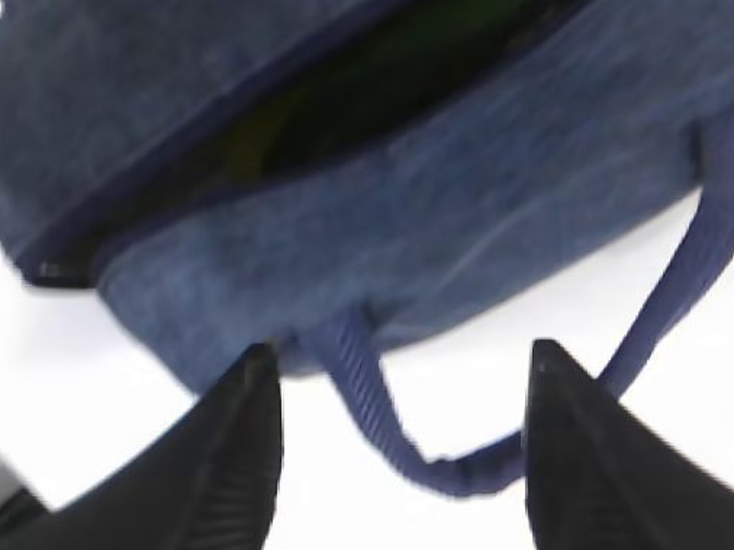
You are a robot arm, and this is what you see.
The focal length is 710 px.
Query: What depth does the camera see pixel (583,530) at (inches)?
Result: 3.4 in
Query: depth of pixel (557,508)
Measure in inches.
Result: 3.9 in
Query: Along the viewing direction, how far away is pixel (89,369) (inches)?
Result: 14.8 in
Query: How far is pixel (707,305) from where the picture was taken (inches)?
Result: 13.3 in
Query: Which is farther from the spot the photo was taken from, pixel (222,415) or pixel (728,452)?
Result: pixel (728,452)
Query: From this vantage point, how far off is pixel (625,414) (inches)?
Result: 3.7 in
